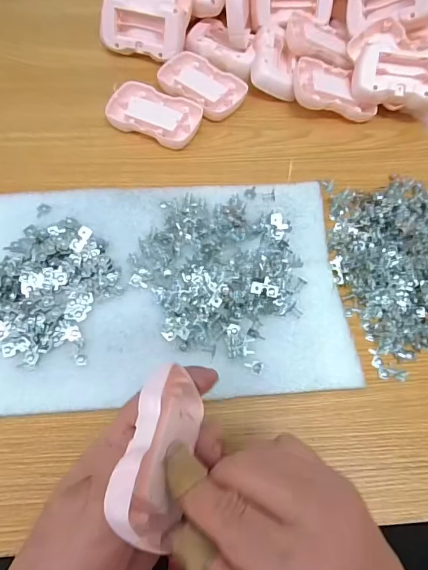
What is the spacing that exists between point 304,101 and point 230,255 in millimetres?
188

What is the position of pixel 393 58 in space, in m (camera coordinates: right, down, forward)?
(0.177, -0.224, 0.395)

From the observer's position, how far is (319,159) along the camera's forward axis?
0.397 metres

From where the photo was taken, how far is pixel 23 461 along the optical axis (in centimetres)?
27.1

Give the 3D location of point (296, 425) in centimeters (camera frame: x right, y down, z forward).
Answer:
(5.9, 10.1, 28.8)

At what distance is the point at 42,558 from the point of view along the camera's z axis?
0.602 ft

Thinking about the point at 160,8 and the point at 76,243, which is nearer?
the point at 76,243

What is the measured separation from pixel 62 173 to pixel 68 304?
13.7cm

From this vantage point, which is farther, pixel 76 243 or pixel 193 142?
pixel 193 142

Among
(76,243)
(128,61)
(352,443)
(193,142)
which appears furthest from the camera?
(128,61)

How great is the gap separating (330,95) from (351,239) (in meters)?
0.159

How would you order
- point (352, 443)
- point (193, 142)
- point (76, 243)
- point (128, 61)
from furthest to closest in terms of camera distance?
point (128, 61) > point (193, 142) > point (76, 243) > point (352, 443)

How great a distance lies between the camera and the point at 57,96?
0.420 metres

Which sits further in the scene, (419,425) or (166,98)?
(166,98)

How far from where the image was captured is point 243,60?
1.409 feet

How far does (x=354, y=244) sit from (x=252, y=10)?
11.91 inches

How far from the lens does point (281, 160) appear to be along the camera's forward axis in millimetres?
395

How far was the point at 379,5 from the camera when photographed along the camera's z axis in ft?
1.394

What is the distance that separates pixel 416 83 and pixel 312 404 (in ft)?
1.055

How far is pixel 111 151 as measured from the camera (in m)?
0.386

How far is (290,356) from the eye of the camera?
302 millimetres

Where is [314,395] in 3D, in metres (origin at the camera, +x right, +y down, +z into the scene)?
(0.074, 0.081, 0.295)

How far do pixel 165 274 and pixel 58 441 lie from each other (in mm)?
142
